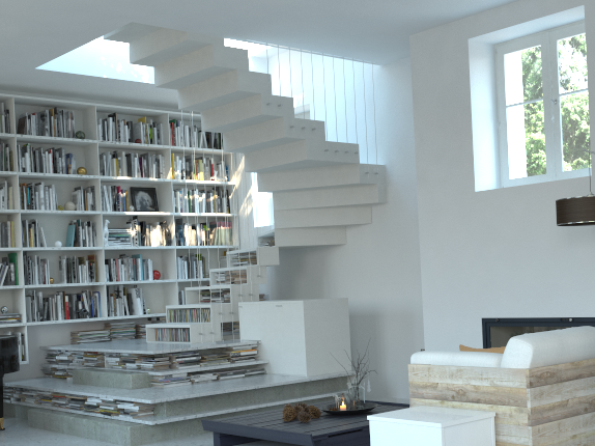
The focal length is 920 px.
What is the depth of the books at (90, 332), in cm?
963.9
